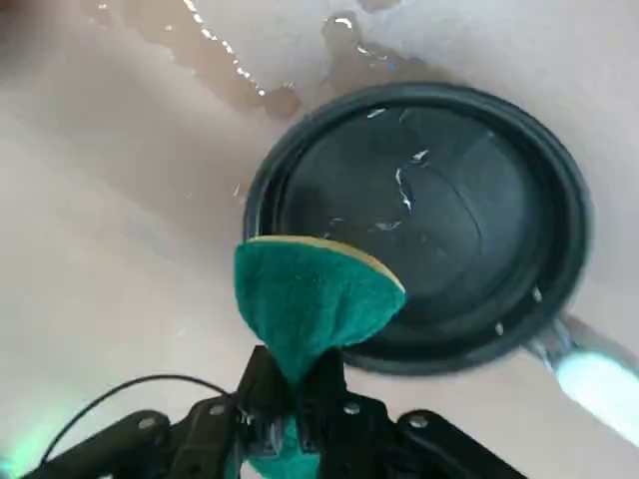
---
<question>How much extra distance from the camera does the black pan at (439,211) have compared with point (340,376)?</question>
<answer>Roughly 3.2 in.</answer>
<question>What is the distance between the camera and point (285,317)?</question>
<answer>Roughly 5.2 in.</answer>
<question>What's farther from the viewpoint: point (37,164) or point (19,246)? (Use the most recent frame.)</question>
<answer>Point (19,246).</answer>
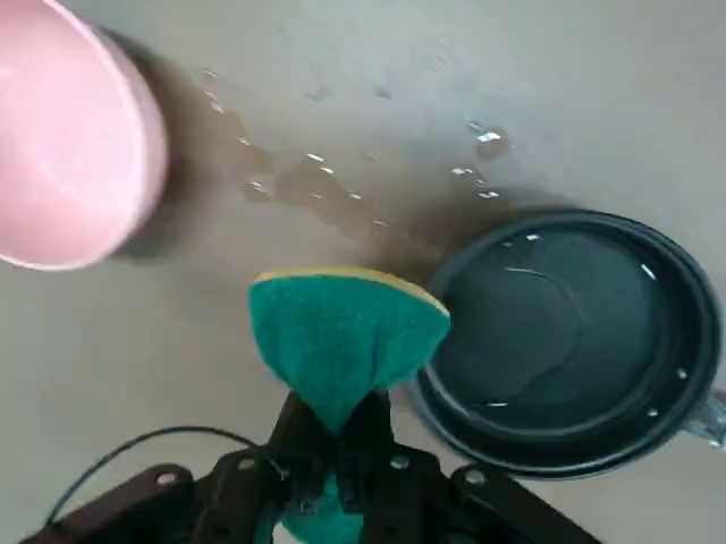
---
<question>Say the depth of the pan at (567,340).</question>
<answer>Roughly 10.1 in.</answer>
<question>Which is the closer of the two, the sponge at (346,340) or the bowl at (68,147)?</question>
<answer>The sponge.</answer>
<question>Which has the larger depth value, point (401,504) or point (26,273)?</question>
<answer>Point (26,273).</answer>
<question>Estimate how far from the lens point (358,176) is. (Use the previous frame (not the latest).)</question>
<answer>Roughly 7.9 in.</answer>
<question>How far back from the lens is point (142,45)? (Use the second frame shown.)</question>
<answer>Roughly 9.4 in.</answer>
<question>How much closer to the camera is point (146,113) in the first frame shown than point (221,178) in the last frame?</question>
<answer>2.0 in.</answer>
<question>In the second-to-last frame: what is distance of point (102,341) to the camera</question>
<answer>Roughly 12.2 in.</answer>
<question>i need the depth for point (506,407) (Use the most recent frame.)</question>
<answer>Roughly 10.8 in.</answer>
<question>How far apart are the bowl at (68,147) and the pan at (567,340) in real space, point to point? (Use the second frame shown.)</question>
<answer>Roughly 12.4 in.</answer>
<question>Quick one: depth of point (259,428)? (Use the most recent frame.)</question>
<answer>Roughly 12.4 in.</answer>
